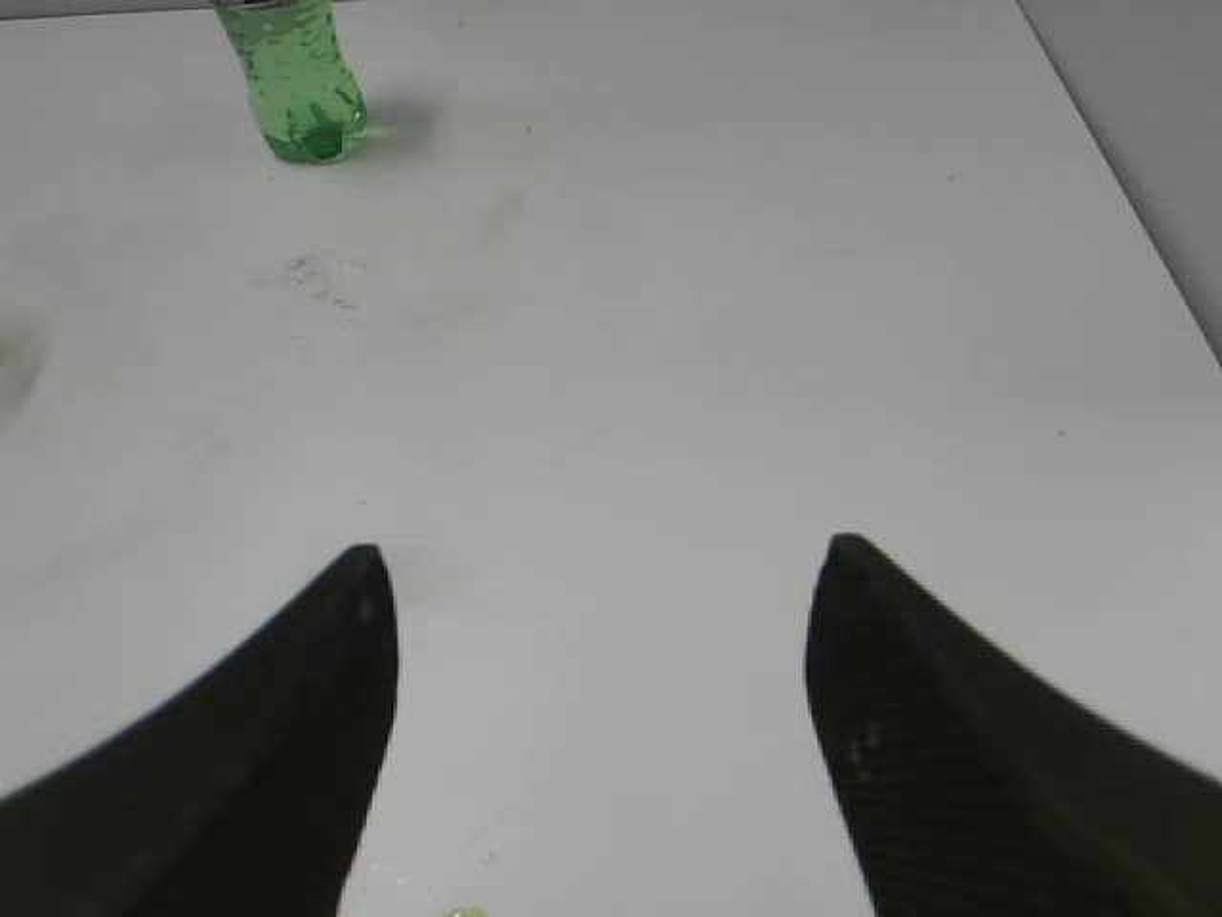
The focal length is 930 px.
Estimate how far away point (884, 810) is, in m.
0.099
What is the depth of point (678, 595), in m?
0.367
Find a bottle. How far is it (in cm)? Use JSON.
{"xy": [308, 104], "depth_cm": 50.7}
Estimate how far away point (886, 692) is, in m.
0.098
